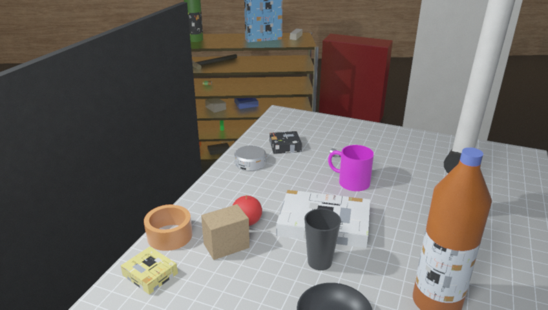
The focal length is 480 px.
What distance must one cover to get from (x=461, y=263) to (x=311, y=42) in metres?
1.975

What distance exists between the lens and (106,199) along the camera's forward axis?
138.8cm

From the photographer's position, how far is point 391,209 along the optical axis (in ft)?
3.663

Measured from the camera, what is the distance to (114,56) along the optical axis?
1300 millimetres

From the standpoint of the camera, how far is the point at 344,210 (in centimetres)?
105.6

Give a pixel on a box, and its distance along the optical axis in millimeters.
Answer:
(149, 270), 903 millimeters

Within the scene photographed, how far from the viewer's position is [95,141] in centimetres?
129.7

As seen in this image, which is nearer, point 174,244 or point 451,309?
point 451,309

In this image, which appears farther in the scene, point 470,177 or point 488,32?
point 488,32

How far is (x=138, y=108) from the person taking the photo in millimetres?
1446

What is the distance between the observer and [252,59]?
2750 millimetres

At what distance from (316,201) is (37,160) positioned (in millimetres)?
657

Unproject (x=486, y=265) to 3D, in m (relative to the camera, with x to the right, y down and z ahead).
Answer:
(0.424, 0.221, 0.954)

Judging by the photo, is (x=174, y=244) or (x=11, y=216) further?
(x=11, y=216)

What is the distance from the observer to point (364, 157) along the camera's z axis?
3.967 ft

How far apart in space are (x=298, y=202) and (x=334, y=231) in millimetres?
206

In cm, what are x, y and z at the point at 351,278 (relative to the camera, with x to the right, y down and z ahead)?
(15.0, 23.8, 92.4)

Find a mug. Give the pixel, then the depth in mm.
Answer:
(354, 169), 1151 mm

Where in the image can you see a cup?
[321,239]

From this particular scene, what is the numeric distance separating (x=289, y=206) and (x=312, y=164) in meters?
0.249
